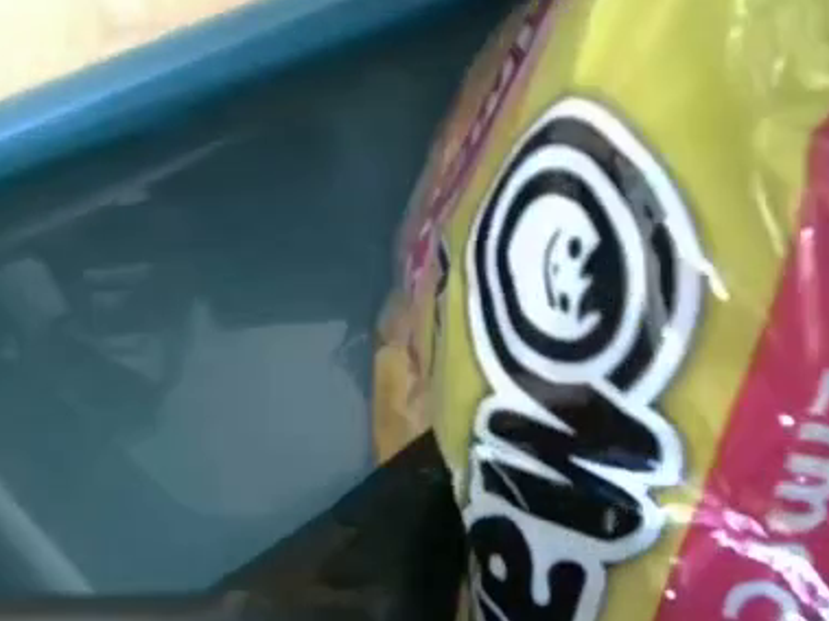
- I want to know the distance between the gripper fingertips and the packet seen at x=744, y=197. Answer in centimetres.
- approx 6.4 centimetres
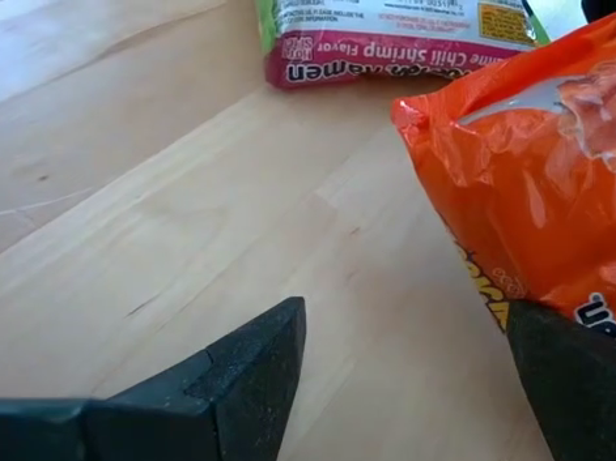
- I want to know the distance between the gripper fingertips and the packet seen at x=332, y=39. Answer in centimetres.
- approx 11.1 centimetres
